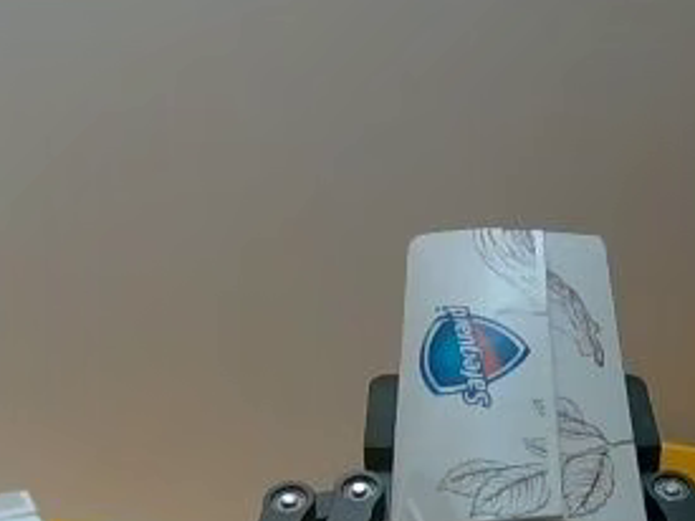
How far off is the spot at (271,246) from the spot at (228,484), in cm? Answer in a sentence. The distance from the spot at (228,484) to the spot at (271,246) is 12.6 cm.
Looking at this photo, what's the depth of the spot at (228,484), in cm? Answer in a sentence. The range from the camera to the spot at (228,484) is 51.5 cm.
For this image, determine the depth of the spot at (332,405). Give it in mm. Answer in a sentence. Along the camera's viewing axis, the spot at (332,405) is 494 mm out.
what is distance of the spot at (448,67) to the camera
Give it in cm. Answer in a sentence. From the lens, the spot at (448,67) is about 44.4 cm away.
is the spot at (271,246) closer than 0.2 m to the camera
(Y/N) N
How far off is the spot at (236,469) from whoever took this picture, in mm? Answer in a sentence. Measured from the camera, the spot at (236,469) is 512 mm away.
